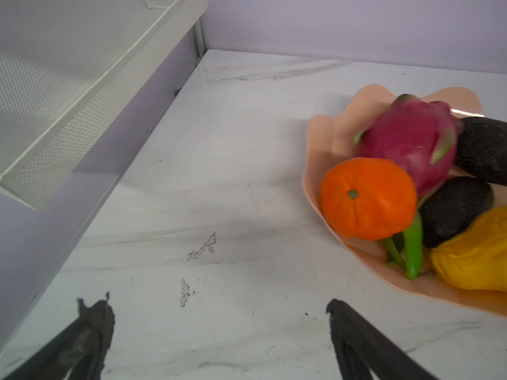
<question>how far is the orange at column 367, row 197 off the gripper centerline, left or right, in centimeters? Use signs: + is left.</question>
<answer>-11.4</answer>
<question>how far forward must the claw go to be level with the orange at column 367, row 197
Report lengths in centimeters.</question>
<answer>9.0</answer>
<question>Which way should the end effector shift to line up with the bowl at column 329, row 134, left or right?</question>
<answer>right</answer>
